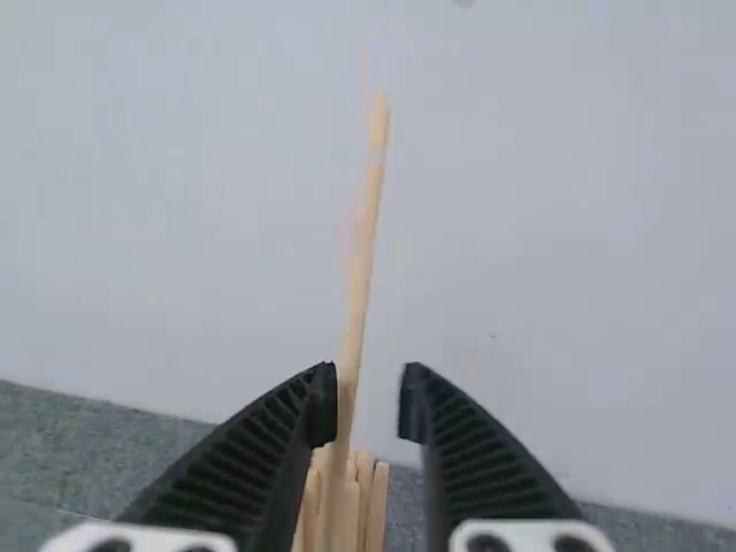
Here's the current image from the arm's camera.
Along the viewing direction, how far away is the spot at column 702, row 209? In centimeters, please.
Around 33.7 centimeters.
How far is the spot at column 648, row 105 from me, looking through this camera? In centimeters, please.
Around 31.5 centimeters.
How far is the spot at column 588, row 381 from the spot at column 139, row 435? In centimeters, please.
Around 34.4 centimeters.
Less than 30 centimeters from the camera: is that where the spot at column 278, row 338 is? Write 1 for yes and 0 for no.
0
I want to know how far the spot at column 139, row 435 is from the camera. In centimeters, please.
Around 39.5 centimeters.
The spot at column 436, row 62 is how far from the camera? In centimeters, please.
Around 31.7 centimeters.
